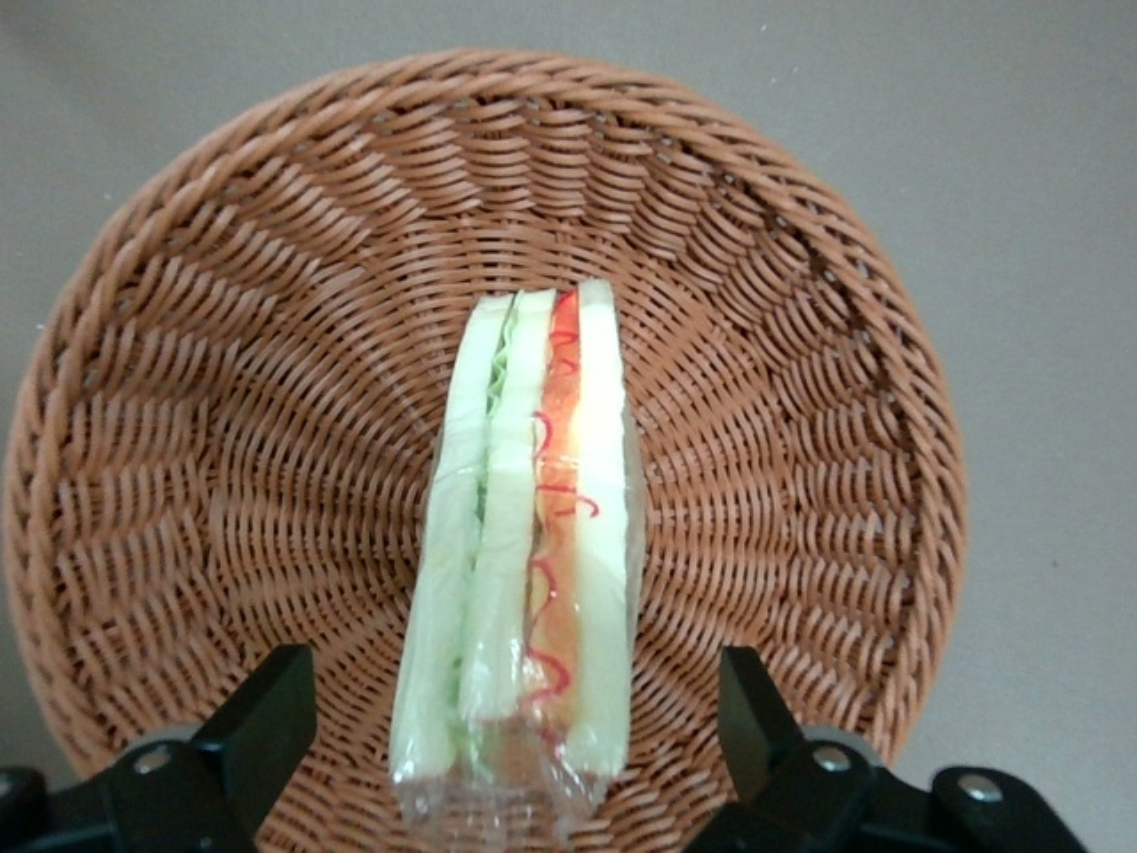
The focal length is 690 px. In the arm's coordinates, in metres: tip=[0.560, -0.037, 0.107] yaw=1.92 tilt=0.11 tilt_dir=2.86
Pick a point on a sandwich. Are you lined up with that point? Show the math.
Sandwich: pixel (524, 551)
Spot straight below the gripper: (522, 656)
Gap right in the image ≈ 0.000 m
Gap up in the image ≈ 0.027 m
Image right, in the arm's axes = (cos(yaw), sin(yaw)) = (cos(1.92), sin(1.92)) = (-0.342, 0.940)
Image up, in the arm's axes = (-sin(yaw), cos(yaw)) = (-0.940, -0.342)
Move = gap right × image right + gap up × image up = 0.000 × (-0.342, 0.940) + 0.027 × (-0.940, -0.342) = (-0.025, -0.009) m
Goal = tip + move = (0.560, -0.037) + (-0.025, -0.009) = (0.535, -0.046) m
Length of the move = √((-0.025)² + (-0.009)²) = 0.027 m
Lined up (within 0.02 m)? 0.027 ≥ 0.02, so no
